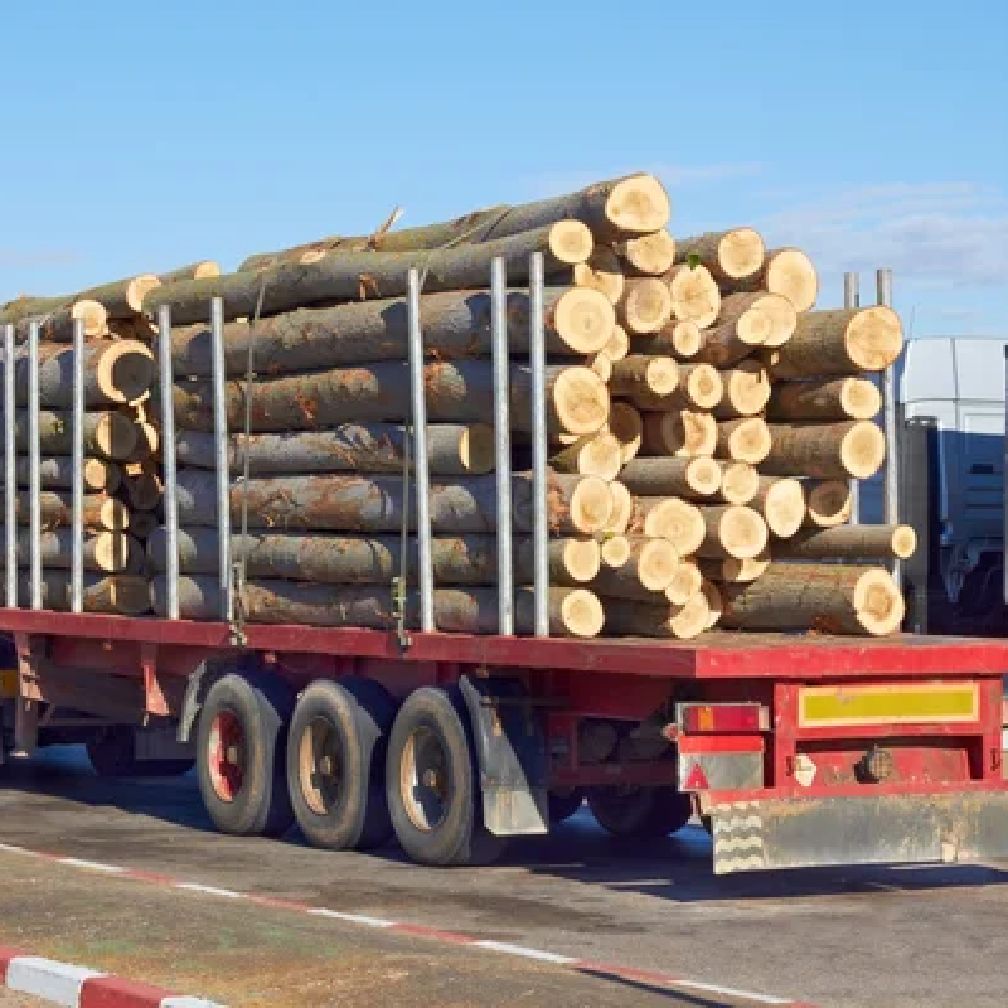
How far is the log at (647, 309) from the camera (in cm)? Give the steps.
Edges: (644, 276), (644, 334)
Physical size ≈ 28.7 cm
Size in the image = 334 - 276 = 58 px
Focal length ≈ 2700 px
Depth = focal length × physical size / size in the image = 2700 × 28.7 / 58 = 1336.0 cm
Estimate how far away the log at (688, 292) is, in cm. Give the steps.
Edges: (699, 264), (699, 328)
Physical size ≈ 32.3 cm
Size in the image = 328 - 264 = 64 px
Depth = focal length × physical size / size in the image = 2700 × 32.3 / 64 = 1362.7 cm
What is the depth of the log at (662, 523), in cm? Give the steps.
Edges: (633, 503), (705, 537)
Physical size ≈ 39.2 cm
Size in the image = √((705 - 633)² + (537 - 503)²) = 80 px
Depth = focal length × physical size / size in the image = 2700 × 39.2 / 80 = 1323.0 cm
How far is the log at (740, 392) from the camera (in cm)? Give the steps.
Edges: (744, 361), (744, 417)
Physical size ≈ 28.9 cm
Size in the image = 417 - 361 = 56 px
Depth = focal length × physical size / size in the image = 2700 × 28.9 / 56 = 1393.4 cm
